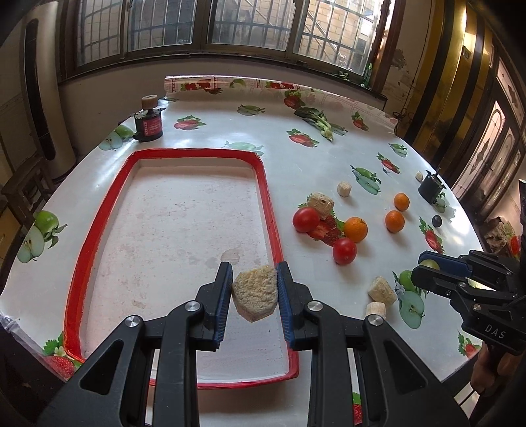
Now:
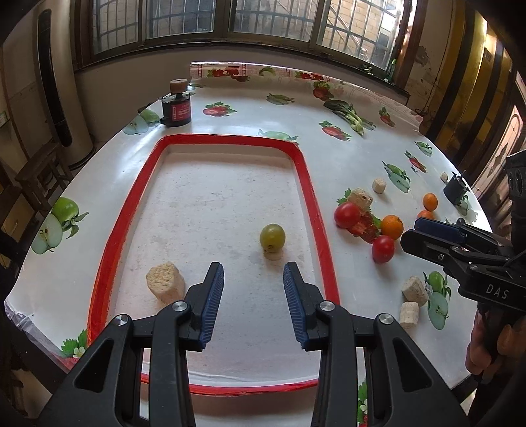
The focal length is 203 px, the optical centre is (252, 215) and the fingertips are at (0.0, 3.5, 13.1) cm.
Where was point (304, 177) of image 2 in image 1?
[262, 186]
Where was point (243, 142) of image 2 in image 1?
[208, 154]
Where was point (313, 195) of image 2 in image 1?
[269, 202]
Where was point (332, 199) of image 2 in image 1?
[292, 205]
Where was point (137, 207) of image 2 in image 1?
[108, 219]
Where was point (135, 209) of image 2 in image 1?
[106, 220]
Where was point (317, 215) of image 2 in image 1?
[272, 222]
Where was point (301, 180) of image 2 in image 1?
[261, 188]
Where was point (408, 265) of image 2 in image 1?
[374, 265]
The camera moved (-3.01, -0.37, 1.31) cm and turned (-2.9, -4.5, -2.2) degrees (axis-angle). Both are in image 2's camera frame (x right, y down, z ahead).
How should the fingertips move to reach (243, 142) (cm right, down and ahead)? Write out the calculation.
Match in image 1: (208, 154)
Lens distortion: too large to triangulate
Depth by eye ≈ 29.0 cm
Right of the camera ≈ -1.3 cm
Down from the camera ≈ -11.0 cm
From the fingertips = (right, down, depth) - fingertips = (-1.3, -11.0, 29.0) - (0.0, 3.5, 13.1) = (-1.3, -14.5, 15.9) cm
Between the fingers? no
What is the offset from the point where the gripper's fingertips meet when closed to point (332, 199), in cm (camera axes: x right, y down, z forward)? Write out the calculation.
Match in image 1: (292, 205)
Lens distortion: too large to triangulate
Depth by eye ≈ 26.6 cm
Right of the camera ≈ 11.0 cm
Down from the camera ≈ -2.2 cm
From the fingertips = (right, down, depth) - fingertips = (11.0, -2.2, 26.6) - (0.0, 3.5, 13.1) = (11.0, -5.7, 13.5) cm
Between the fingers? no
